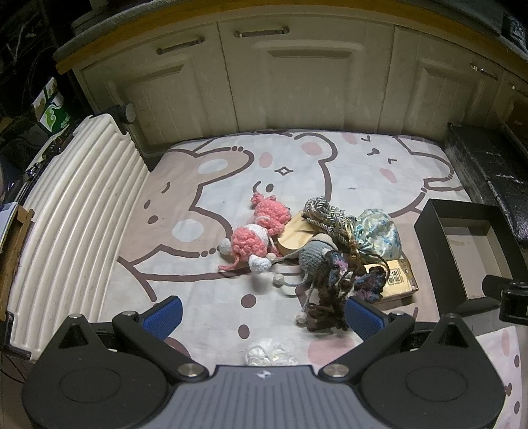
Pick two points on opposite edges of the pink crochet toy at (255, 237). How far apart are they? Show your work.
Actual span ~ 7.3 cm
Edges: (239, 227), (280, 255)
Span in the image = sqrt((280 - 239)**2 + (255 - 227)**2) = 50 px
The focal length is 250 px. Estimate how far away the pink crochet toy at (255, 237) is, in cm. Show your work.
Distance from the camera = focal length * actual span / span in the image = 250 * 7.3 / 50 = 36.5 cm
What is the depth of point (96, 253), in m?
0.375
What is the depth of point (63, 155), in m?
0.313
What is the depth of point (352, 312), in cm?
12.2
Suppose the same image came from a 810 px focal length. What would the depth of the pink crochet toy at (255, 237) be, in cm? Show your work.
Distance from the camera = focal length * actual span / span in the image = 810 * 7.3 / 50 = 118.3 cm
